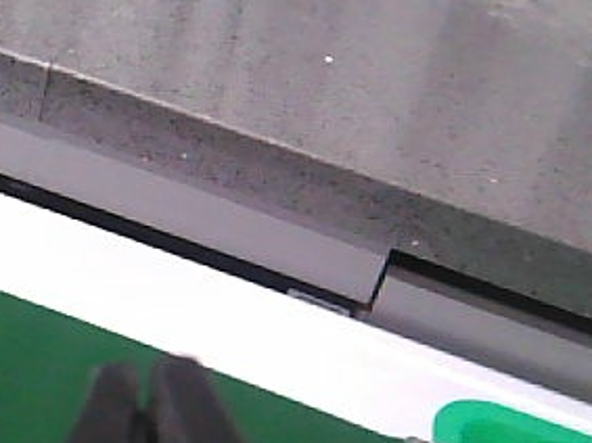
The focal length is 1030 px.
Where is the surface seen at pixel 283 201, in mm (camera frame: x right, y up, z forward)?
(-7, 12, 602)

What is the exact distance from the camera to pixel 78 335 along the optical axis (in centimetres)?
42.3

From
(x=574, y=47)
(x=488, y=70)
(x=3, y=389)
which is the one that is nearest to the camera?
(x=3, y=389)

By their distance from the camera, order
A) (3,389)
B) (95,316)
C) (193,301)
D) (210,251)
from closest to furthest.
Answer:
(3,389) → (95,316) → (193,301) → (210,251)

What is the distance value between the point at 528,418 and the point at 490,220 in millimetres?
108

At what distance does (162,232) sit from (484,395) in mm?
207

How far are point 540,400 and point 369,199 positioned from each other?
0.500ft

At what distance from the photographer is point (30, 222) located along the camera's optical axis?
1.980ft

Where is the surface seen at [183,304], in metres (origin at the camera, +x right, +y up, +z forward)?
(-0.064, -0.047, 0.588)

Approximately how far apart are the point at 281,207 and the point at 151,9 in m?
0.202

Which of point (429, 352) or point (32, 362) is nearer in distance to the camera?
point (32, 362)

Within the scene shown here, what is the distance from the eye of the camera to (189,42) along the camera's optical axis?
2.233 feet

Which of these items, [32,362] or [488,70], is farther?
[488,70]

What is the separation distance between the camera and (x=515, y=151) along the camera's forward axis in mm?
684

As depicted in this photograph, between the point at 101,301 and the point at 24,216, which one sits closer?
the point at 101,301

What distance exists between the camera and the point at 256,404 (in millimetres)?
423

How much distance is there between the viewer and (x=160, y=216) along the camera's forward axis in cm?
62.3

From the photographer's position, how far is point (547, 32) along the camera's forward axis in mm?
964

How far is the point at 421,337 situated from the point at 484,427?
11.5 centimetres

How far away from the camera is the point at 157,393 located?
10.2 cm

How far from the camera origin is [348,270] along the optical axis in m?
0.626

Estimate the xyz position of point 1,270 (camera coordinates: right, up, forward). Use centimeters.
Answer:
(-16.2, -2.8, 55.6)

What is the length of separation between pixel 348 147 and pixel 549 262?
0.411 ft
